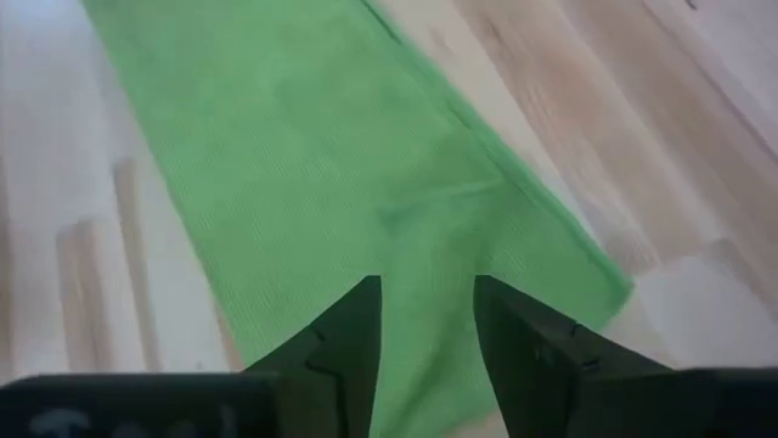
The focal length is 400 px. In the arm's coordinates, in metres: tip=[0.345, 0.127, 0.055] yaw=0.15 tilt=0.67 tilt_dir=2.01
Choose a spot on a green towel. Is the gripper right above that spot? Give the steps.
Green towel: pixel (344, 178)
Spot straight below the gripper: (449, 305)
Gap right in the image ≈ -0.050 m
Gap up in the image ≈ 0.064 m
Image right, in the arm's axes = (cos(yaw), sin(yaw)) = (cos(0.15), sin(0.15)) = (0.989, 0.149)
Image up, in the arm's axes = (-sin(yaw), cos(yaw)) = (-0.149, 0.989)
Move = gap right · image right + gap up · image up = -0.050 · (0.989, 0.149) + 0.064 · (-0.149, 0.989) = (-0.059, 0.056) m
Goal = tip + move = (0.345, 0.127) + (-0.059, 0.056) = (0.286, 0.183) m
Length of the move = √((-0.059)² + 0.056²) = 0.081 m
Lined up (within 0.02 m)? 0.081 ≥ 0.02, so no
